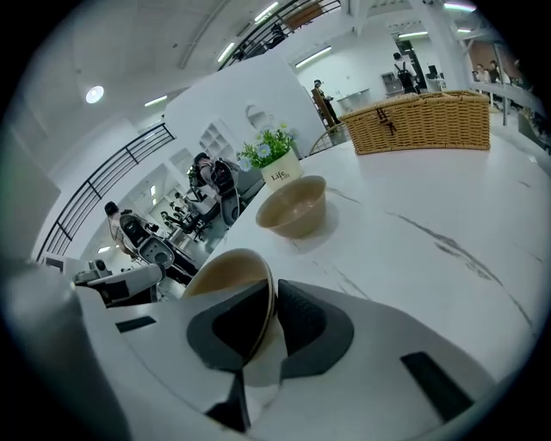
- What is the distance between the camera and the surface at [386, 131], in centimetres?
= 18.3
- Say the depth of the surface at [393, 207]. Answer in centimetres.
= 12.7
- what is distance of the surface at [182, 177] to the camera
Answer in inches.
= 137.6
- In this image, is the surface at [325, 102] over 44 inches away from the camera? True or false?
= true
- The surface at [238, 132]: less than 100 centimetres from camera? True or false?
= false
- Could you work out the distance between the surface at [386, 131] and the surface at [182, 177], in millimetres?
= 4719
